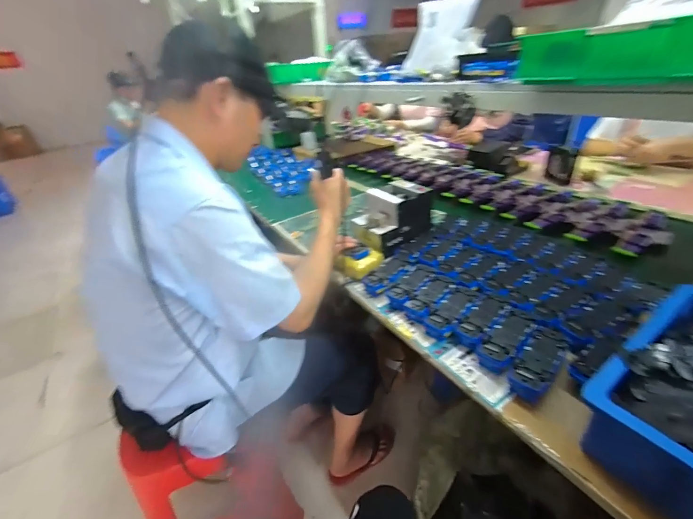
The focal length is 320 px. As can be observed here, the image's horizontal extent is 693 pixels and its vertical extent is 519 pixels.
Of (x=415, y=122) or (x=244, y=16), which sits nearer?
(x=244, y=16)

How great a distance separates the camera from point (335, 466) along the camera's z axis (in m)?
1.03

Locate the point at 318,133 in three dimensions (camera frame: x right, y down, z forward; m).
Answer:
(-0.197, -0.868, 2.261)

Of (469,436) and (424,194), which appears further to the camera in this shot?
(424,194)

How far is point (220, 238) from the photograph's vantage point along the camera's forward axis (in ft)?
1.63

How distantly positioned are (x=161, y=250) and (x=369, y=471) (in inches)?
43.30

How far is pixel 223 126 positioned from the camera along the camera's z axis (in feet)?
1.94

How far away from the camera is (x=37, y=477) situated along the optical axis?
46.46 inches

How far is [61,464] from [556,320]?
67.94 inches

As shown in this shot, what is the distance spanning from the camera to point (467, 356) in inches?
22.09

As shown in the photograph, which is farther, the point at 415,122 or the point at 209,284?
the point at 415,122

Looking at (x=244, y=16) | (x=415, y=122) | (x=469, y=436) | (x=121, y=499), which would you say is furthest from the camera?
(x=415, y=122)

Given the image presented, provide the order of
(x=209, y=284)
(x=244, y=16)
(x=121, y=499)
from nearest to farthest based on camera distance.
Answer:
(x=209, y=284)
(x=121, y=499)
(x=244, y=16)

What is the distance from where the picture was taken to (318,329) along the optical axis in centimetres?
100.2

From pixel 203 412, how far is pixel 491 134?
1.86 m

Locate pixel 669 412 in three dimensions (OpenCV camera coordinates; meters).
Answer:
(0.356, 0.169, 0.354)

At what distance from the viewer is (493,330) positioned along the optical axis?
55.8 cm

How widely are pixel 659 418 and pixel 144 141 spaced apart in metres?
0.77

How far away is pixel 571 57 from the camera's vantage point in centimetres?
57.6

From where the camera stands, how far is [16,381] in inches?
58.17

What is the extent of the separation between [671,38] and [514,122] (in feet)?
4.72

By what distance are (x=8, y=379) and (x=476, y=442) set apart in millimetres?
2041

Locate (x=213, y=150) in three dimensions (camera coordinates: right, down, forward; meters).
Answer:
(-0.246, -0.200, 0.601)
